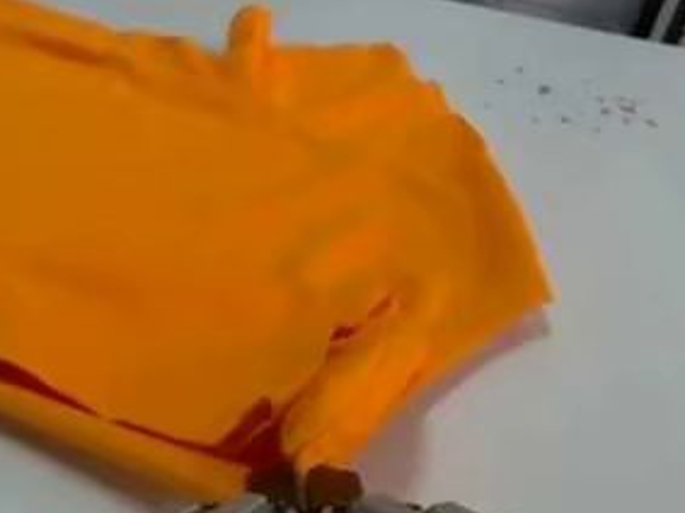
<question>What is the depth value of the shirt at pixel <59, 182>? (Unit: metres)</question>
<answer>0.355 metres, roughly.</answer>
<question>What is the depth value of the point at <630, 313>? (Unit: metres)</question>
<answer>0.358 metres, roughly.</answer>
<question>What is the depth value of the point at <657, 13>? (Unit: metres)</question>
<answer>1.811 metres, roughly.</answer>
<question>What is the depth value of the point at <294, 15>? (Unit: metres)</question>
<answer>0.587 metres, roughly.</answer>
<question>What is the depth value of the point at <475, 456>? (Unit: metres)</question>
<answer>0.272 metres, roughly.</answer>
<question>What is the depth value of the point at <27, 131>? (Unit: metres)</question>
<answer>0.385 metres, roughly.</answer>
